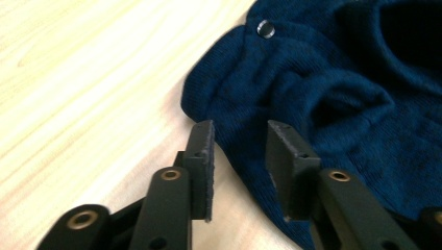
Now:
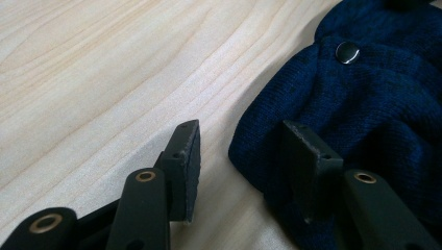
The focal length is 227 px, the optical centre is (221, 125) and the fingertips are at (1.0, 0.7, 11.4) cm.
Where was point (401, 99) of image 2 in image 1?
[293, 56]
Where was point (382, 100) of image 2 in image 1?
[281, 57]
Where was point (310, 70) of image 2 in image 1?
[235, 41]
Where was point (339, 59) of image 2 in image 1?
[260, 34]
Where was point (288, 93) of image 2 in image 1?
[218, 56]
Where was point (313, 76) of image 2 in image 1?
[239, 46]
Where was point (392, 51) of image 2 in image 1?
[295, 26]
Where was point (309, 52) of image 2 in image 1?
[236, 30]
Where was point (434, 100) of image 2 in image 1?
[323, 59]
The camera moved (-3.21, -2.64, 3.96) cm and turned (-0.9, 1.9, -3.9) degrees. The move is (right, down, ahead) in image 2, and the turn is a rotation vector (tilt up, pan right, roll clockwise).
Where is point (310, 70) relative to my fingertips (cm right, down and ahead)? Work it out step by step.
Match in image 1: (235, 41)
Lens distortion: small
With the camera's turn undone = (235, 41) rotated by (0.9, -1.9, 3.9) degrees = (233, 38)
Disparity in x = 233 - 310 = -77 px
Pixels from centre = 233 - 221 = 12 px
Depth = (focal length * move right - pixels from centre * move ahead) / disparity = (227 * (-3.21) - 12 * 3.96) / (-77) = (-728.67 - 47.52) / (-77) = -776.19 / (-77) = 10.1 cm
Right of the camera = (x - centre x) * depth / focal length = (310 - 221) * 10.1 / 227 = 4.0 cm
Down from the camera = (y - centre y) * depth / focal length = (70 - 125) * 10.1 / 227 = -2.4 cm
From the fingertips = (right, down, depth) - fingertips = (4.0, -2.4, 10.1) - (1.0, 0.7, 11.4) = (3.0, -3.1, -1.3) cm
Between the fingers? no
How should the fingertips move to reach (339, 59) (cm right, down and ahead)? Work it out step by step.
Match in image 1: (260, 34)
Lens distortion: small
With the camera's turn undone = (260, 34) rotated by (0.9, -1.9, 3.9) degrees = (259, 33)
Disparity in x = 259 - 339 = -80 px
Pixels from centre = 259 - 221 = 38 px
Depth = (focal length * move right - pixels from centre * move ahead) / disparity = (227 * (-3.21) - 38 * 3.96) / (-80) = (-728.67 - 150.48) / (-80) = -879.15 / (-80) = 11.0 cm
Right of the camera = (x - centre x) * depth / focal length = (339 - 221) * 11.0 / 227 = 5.7 cm
Down from the camera = (y - centre y) * depth / focal length = (59 - 125) * 11.0 / 227 = -3.2 cm
From the fingertips = (right, down, depth) - fingertips = (5.7, -3.2, 11.0) - (1.0, 0.7, 11.4) = (4.7, -3.9, -0.4) cm
Between the fingers? no
